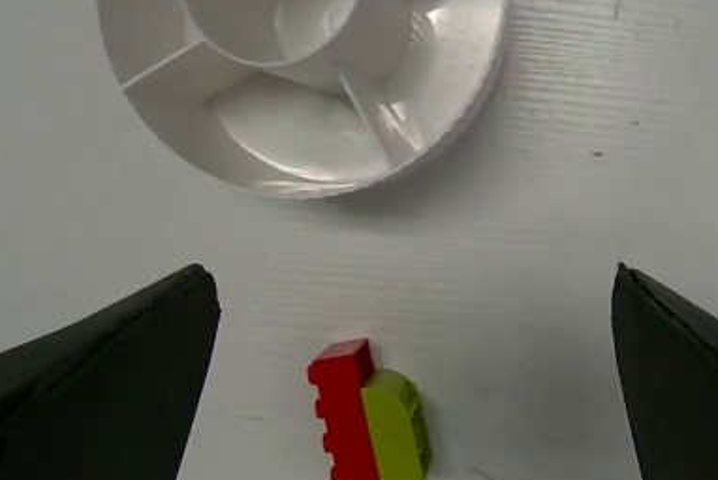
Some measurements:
Operator: Does the hand show up to the left of the yellow-green lego located at <395, 418> in the frame?
Robot: no
Operator: Tell me if the gripper is on the right or left side of the red lego located at <341, 369> as shown in the photo.
Robot: right
Operator: Would a 3 cm forward shift leave the gripper's fingertips short of the red lego located at <341, 369>?
Robot: yes
